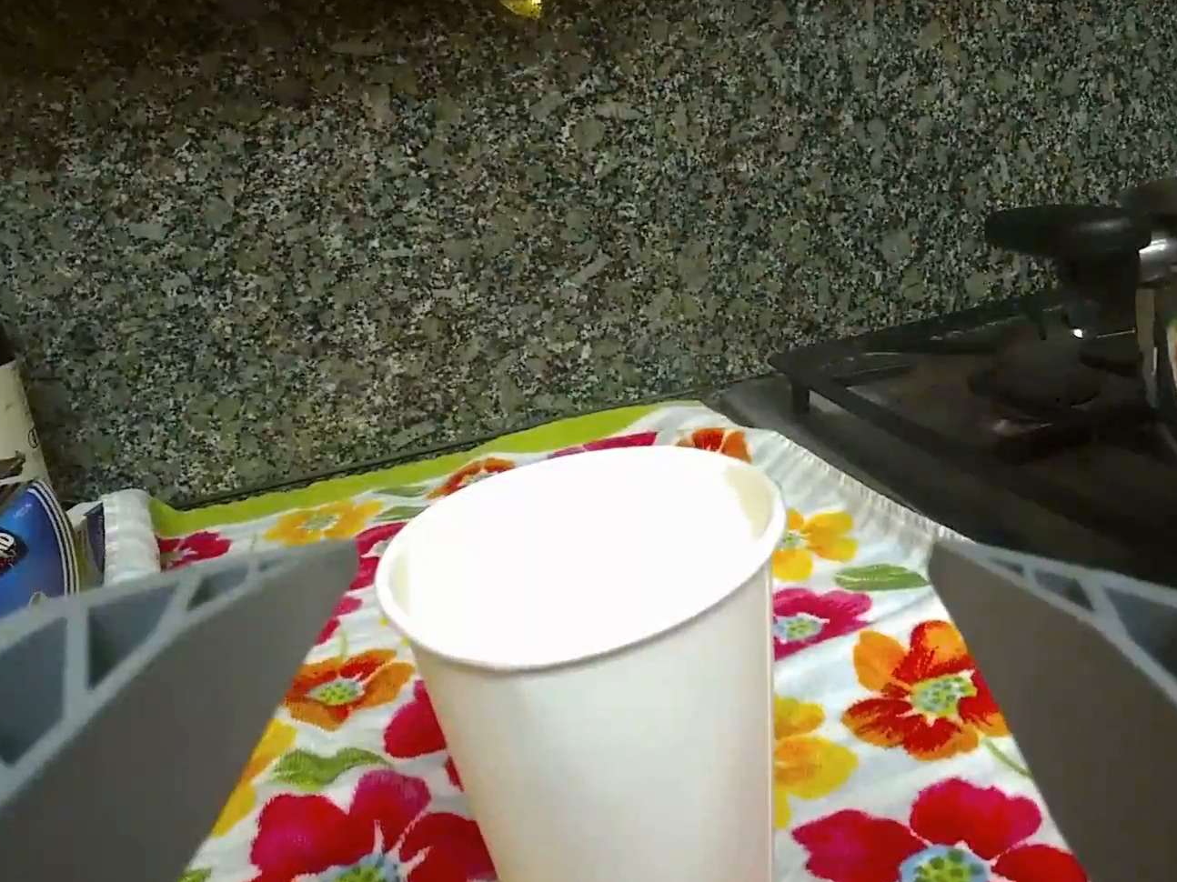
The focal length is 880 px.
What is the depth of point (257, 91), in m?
0.556
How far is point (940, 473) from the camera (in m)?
0.412
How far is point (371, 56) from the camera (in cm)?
57.2
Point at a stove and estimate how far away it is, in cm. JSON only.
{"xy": [1000, 420], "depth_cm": 45.0}
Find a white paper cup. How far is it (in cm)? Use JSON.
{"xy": [579, 602], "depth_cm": 20.9}
